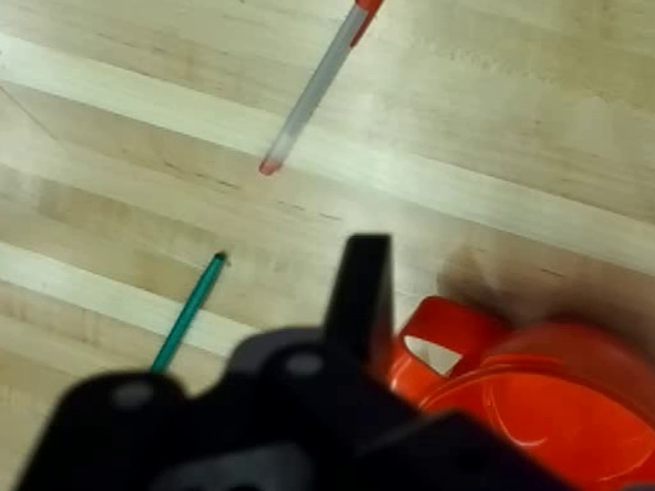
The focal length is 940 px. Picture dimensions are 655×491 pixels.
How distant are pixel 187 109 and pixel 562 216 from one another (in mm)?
204

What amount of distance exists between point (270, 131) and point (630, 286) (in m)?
0.199

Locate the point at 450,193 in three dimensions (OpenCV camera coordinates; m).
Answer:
(0.061, -0.026, 0.464)

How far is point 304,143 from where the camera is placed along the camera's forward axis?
486 mm

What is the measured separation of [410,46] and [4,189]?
0.891ft

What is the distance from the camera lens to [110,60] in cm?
51.2

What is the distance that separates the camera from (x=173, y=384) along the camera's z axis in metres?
0.115

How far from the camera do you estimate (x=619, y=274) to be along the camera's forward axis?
1.460ft

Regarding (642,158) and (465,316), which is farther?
(465,316)

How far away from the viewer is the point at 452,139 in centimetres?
45.1

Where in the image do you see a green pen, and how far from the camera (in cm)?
(188, 313), 56.3 cm

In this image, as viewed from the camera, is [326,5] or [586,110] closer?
[586,110]

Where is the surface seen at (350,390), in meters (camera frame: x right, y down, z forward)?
(0.003, 0.017, 0.112)

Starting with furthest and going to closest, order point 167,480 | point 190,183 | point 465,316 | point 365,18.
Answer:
point 190,183 → point 465,316 → point 365,18 → point 167,480

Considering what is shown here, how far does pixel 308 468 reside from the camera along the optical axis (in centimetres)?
11.1

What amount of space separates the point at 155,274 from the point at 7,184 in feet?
0.335

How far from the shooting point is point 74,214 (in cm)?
56.9

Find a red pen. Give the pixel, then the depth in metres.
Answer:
[333, 58], 0.458 metres

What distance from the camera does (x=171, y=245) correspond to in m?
0.549
